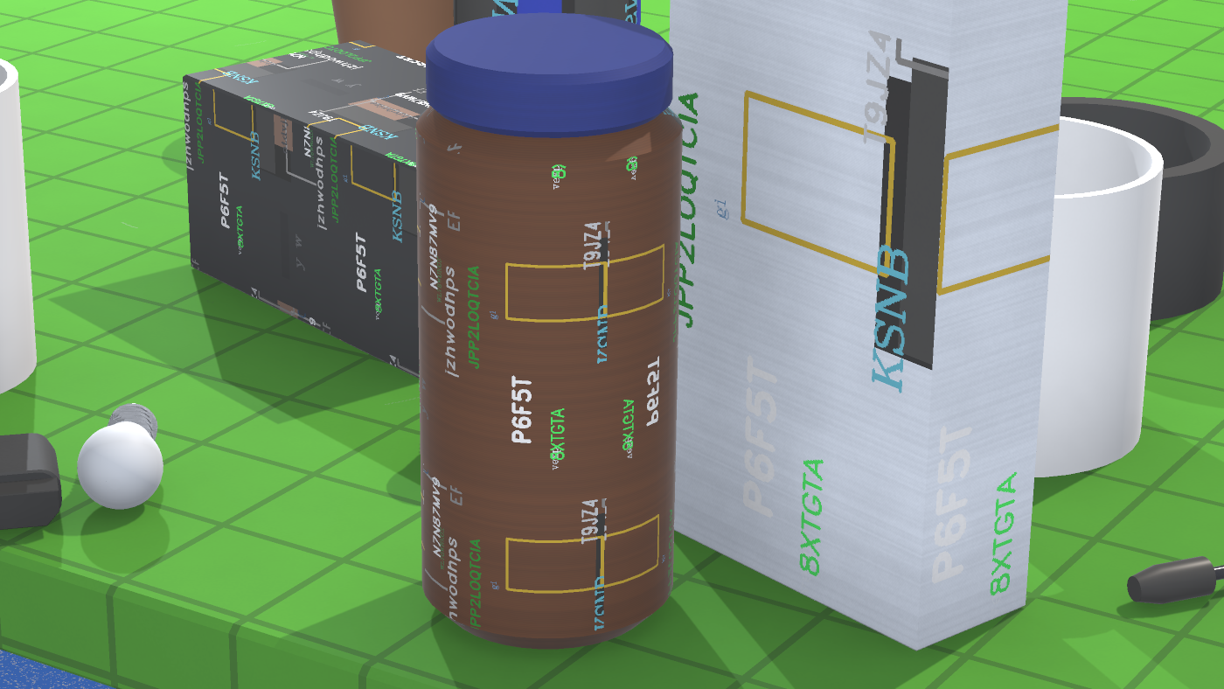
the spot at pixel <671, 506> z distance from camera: 0.71 m
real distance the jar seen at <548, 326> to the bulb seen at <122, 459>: 0.16 m
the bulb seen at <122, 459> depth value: 0.77 m
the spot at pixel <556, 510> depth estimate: 0.69 m
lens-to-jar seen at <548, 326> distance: 0.67 m
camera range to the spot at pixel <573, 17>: 0.70 m
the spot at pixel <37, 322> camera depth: 0.91 m
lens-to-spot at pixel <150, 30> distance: 1.24 m
